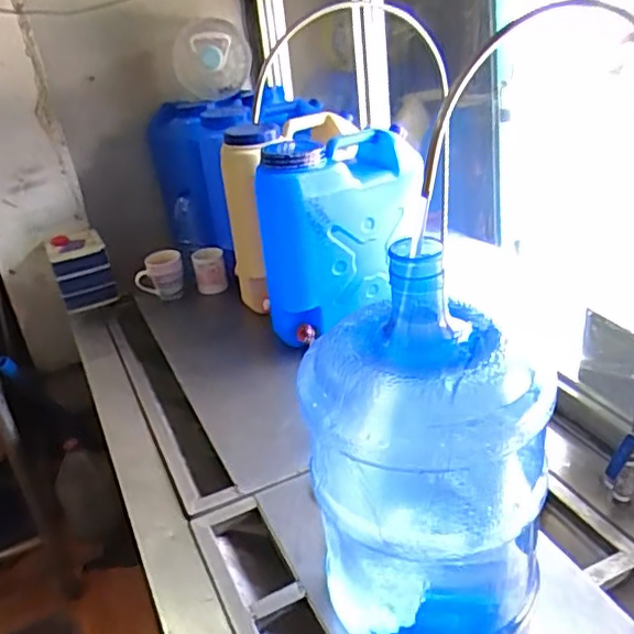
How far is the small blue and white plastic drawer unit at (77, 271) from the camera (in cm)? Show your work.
Edge pixels: (70, 233), (93, 308)
True size ≈ 20.3 cm
Apparent size = √((93 − 70)² + (308 − 233)²) = 78 px
Focal length ≈ 650 px
Depth = focal length × true size / apparent size = 650 × 20.3 / 78 = 169.2 cm
